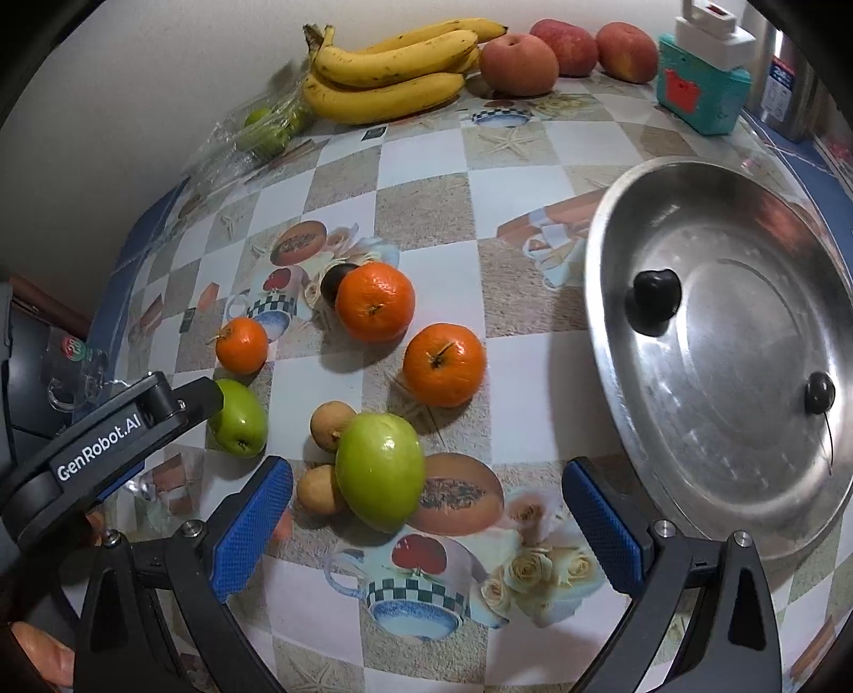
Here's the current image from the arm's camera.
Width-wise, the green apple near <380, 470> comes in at 4 centimetres.
